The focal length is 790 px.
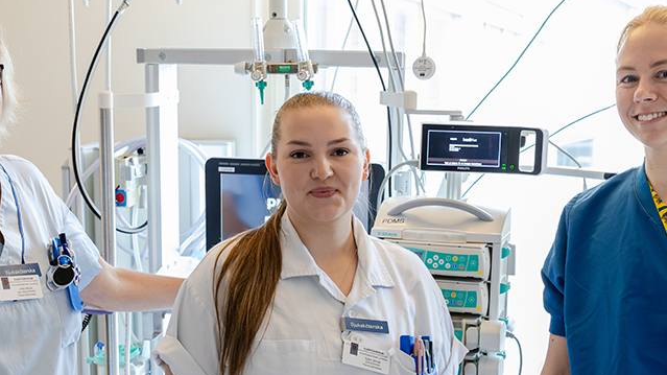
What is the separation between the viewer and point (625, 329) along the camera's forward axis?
1.43 meters

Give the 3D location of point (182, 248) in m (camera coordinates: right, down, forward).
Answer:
(-0.49, 0.20, 2.56)

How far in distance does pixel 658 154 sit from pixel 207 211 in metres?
1.40

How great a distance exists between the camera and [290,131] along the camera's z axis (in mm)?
1392

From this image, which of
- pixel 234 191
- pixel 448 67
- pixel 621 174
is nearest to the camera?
pixel 621 174

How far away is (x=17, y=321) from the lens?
4.62 feet

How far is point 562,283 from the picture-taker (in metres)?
1.60

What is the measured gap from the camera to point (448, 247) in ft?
5.88

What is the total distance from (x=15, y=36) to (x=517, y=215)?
2.05 meters

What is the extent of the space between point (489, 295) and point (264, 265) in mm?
649

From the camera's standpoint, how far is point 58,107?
3086mm

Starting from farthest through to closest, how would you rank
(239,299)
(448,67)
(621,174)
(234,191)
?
(448,67)
(234,191)
(621,174)
(239,299)

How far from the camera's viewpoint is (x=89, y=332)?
2673 mm

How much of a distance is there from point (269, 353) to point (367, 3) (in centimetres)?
206

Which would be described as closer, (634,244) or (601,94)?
(634,244)

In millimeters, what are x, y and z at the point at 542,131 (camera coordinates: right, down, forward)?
(489, -131, 1865)

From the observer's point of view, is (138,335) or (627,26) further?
(138,335)

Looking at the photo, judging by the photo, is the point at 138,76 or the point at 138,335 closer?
the point at 138,335

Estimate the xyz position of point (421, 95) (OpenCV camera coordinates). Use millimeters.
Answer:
(340, -355, 3086)

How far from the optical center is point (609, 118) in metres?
2.83

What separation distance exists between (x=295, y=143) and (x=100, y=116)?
0.58 meters

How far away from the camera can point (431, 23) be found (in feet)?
9.84

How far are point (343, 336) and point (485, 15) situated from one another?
1.90 meters
